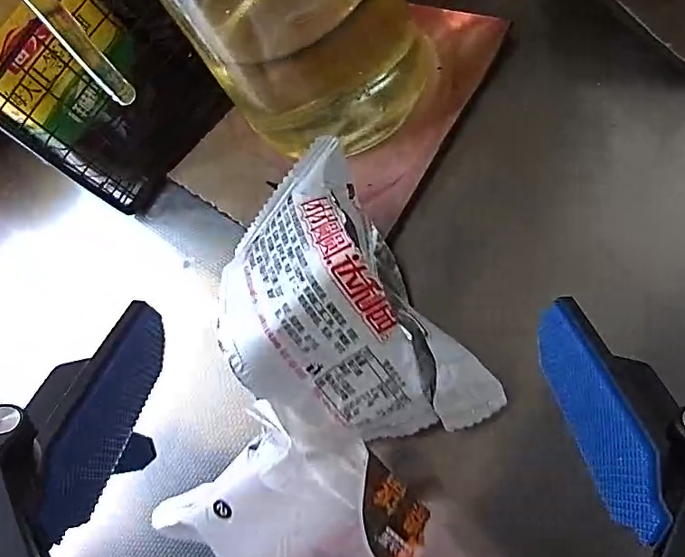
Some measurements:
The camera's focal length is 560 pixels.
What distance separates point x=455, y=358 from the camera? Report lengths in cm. It's roughly 14.9 cm from the lens.
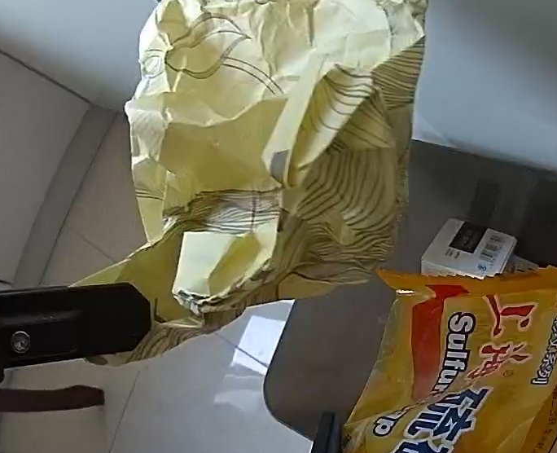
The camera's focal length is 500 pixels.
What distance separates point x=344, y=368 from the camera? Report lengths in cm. It's roughly 33.6 cm from the lens.
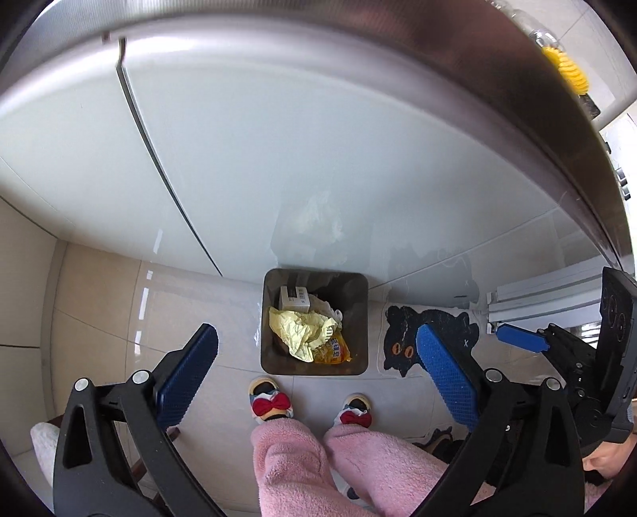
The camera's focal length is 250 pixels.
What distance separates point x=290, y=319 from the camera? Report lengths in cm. It's roughly 45.2 cm from the lens.
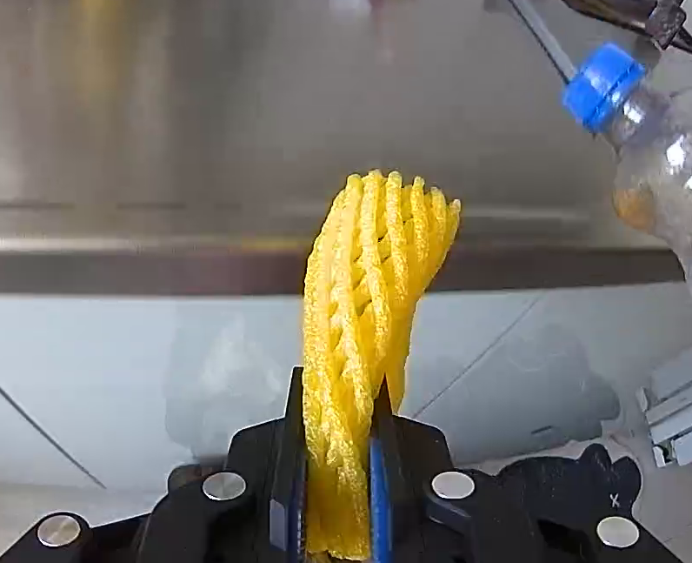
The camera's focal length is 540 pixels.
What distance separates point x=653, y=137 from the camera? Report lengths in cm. It's roughly 13.5 cm from the lens.
